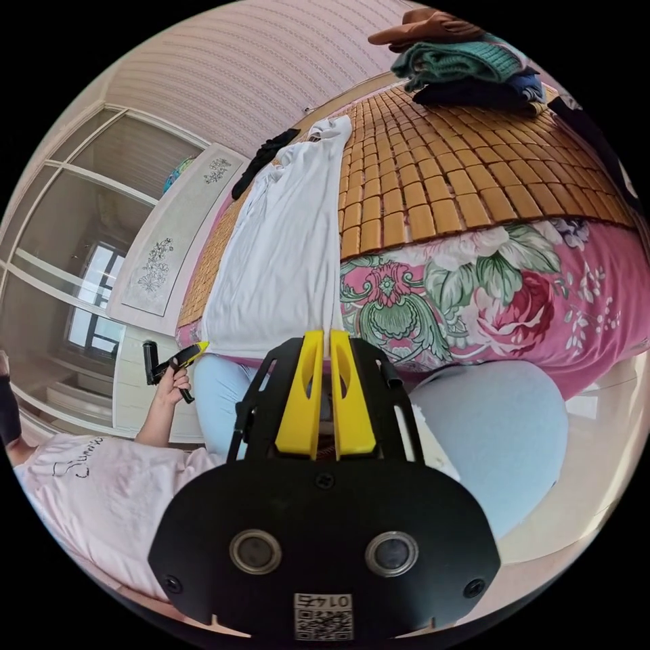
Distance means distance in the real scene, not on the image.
The distance separating point (331, 468) and point (267, 470) is roughly 0.019m.
A straight line from point (282, 172) to point (273, 215) would be 0.268m long.
Of the two, point (362, 229) and point (361, 467), the one nearest the camera is point (361, 467).
The camera depth at point (331, 468) is 0.047m.
In camera coordinates, point (272, 177) has a depth of 0.544m.
Point (273, 215) sits deeper in the scene than point (267, 470), by 0.341m.
Point (282, 172) is at a depth of 0.485m.
